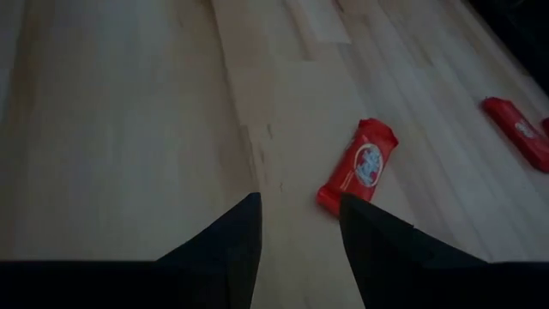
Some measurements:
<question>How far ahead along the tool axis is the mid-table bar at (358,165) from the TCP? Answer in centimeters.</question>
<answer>approximately 8.6 centimeters</answer>
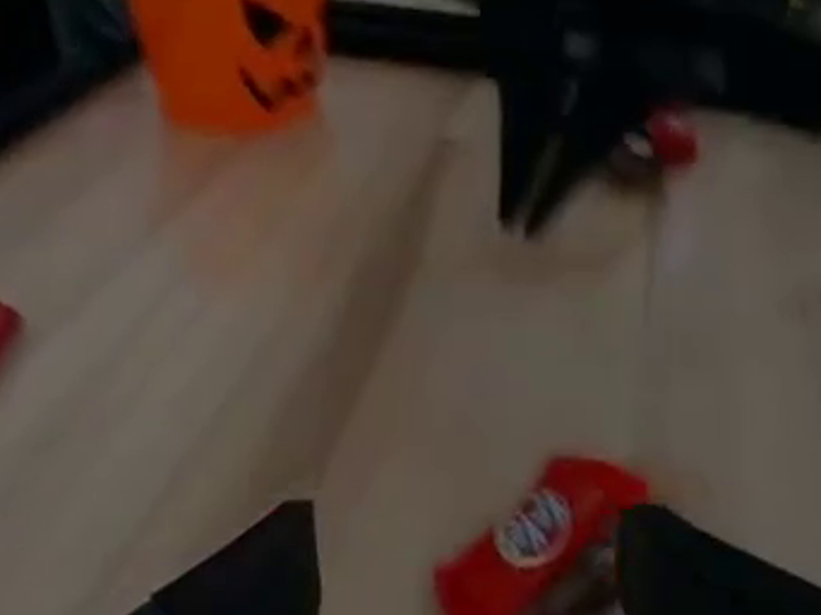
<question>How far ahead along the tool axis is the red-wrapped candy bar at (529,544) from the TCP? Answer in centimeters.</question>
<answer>approximately 13.6 centimeters</answer>
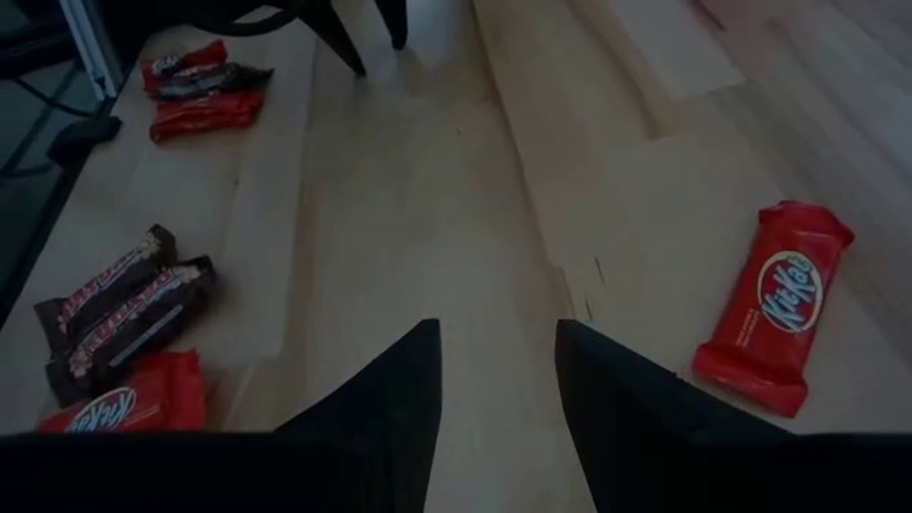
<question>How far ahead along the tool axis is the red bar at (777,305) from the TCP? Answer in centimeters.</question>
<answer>approximately 6.5 centimeters</answer>
